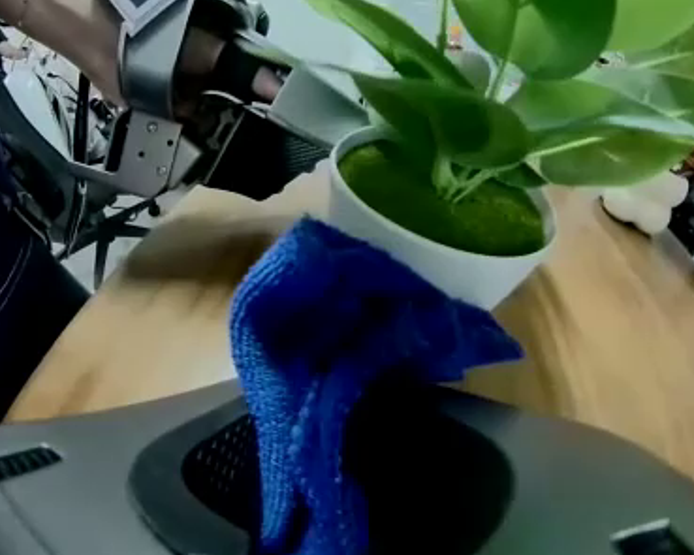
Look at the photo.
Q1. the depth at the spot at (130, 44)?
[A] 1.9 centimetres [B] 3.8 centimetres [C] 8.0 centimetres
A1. [C] 8.0 centimetres

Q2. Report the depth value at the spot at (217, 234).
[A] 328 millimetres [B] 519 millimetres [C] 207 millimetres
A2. [C] 207 millimetres

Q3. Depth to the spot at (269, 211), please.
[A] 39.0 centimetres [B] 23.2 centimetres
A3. [B] 23.2 centimetres

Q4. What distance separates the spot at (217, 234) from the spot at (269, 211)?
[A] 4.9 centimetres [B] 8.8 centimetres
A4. [A] 4.9 centimetres

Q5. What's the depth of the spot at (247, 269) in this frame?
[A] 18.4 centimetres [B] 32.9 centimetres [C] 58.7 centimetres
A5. [A] 18.4 centimetres

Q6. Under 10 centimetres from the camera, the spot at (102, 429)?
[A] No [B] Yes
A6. [B] Yes

